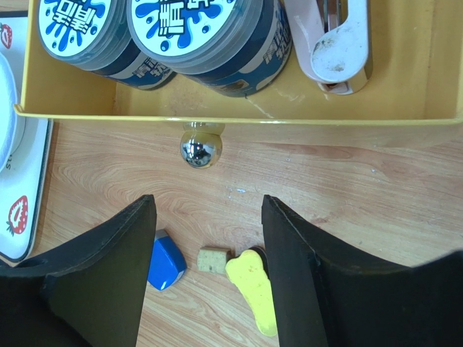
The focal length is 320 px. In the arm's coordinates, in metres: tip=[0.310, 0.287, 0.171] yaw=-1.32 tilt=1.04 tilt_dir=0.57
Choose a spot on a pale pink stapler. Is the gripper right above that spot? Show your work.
Pale pink stapler: pixel (328, 25)
Where the gripper would land: (291, 197)
Error right in the image ≈ 0.053 m
Error up in the image ≈ 0.085 m
Image right, in the arm's axes = (cos(yaw), sin(yaw)) = (cos(-1.32), sin(-1.32)) = (0.248, -0.969)
Image up, in the arm's axes = (-sin(yaw), cos(yaw)) = (0.969, 0.248)
Move = error right * image right + error up * image up = 0.053 * (0.248, -0.969) + 0.085 * (0.969, 0.248) = (0.096, -0.030) m
New position = tip + move = (0.310, 0.287) + (0.096, -0.030) = (0.406, 0.257) m
Length of the move = sqrt(0.096^2 + (-0.030)^2) = 0.101 m
Lined up (within 0.02 m)? 0.101 >= 0.02, so no
